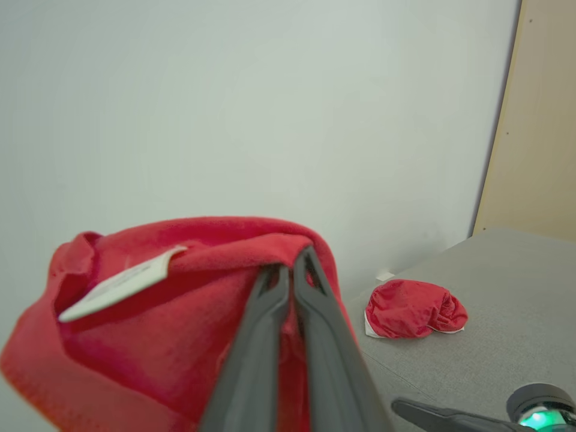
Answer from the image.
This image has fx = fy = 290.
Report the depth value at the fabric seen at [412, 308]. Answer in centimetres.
50.8 centimetres
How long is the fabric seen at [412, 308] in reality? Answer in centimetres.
17.6 centimetres
